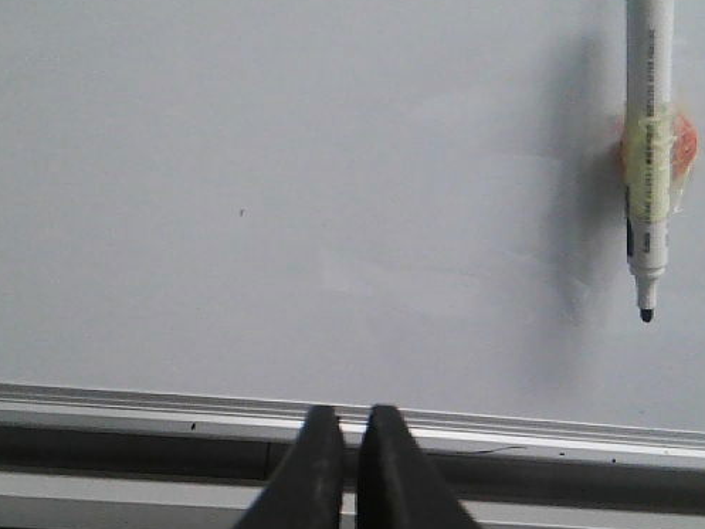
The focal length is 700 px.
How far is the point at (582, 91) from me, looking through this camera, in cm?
Maybe 26.1 cm.

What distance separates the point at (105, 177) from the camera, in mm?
Around 259 mm.

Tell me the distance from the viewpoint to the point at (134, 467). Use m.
It's roughly 0.319 m from the lens.

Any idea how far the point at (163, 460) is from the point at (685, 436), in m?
Roughly 0.237 m in a straight line.

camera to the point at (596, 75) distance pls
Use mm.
Approximately 259 mm.

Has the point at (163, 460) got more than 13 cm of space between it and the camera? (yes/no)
yes

